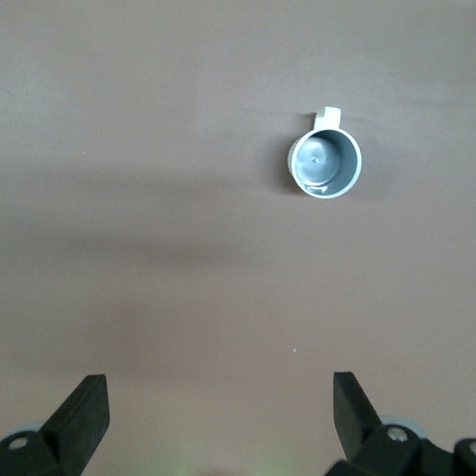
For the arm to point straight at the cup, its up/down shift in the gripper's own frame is 13 centimetres up.
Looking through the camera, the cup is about 53 centimetres away.
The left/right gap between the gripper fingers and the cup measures 12 centimetres right.
